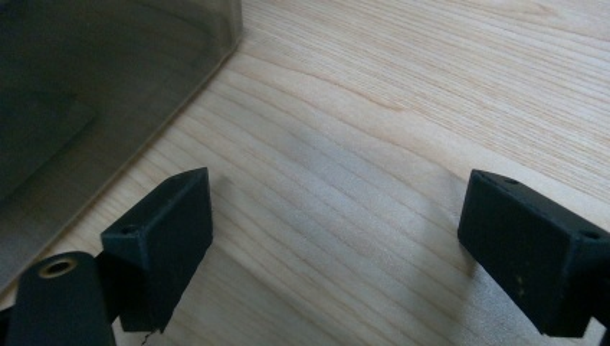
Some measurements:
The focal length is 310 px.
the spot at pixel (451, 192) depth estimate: 10.7 centimetres.
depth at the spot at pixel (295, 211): 10.4 centimetres.
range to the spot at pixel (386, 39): 14.3 centimetres.
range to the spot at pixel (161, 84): 13.0 centimetres.
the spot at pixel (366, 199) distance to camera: 10.6 centimetres.
